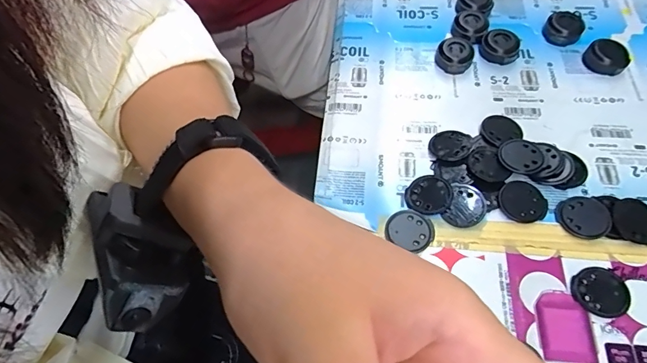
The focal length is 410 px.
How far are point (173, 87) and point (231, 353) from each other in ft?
0.733

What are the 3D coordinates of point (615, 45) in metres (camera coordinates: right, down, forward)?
(0.228, -0.106, 0.322)

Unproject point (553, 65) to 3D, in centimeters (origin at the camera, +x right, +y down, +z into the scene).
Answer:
(18.6, -9.3, 33.3)

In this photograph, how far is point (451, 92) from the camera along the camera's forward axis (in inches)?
12.82

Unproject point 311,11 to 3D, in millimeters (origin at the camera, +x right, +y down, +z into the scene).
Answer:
(-19, -280, 680)

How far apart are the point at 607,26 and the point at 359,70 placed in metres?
0.215

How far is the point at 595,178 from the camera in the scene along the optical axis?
0.277m

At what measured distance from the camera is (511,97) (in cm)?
31.9

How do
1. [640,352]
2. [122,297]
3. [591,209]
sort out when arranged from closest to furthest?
[122,297]
[640,352]
[591,209]

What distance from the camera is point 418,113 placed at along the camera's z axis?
31.8cm

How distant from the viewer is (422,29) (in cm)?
36.4

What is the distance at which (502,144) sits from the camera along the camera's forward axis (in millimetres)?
291

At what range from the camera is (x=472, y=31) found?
13.52 inches

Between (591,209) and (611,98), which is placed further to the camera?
(611,98)

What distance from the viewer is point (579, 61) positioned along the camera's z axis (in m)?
0.334

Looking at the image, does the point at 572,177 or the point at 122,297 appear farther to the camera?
the point at 572,177

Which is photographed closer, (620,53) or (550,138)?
(550,138)

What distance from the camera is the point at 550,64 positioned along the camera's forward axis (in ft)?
1.096

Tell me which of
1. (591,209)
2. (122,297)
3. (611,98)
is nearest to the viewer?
(122,297)

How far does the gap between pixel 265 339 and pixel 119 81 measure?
0.184m

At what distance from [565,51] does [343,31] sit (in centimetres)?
18.6

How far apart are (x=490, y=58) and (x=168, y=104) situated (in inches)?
9.92

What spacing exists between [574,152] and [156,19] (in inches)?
11.35
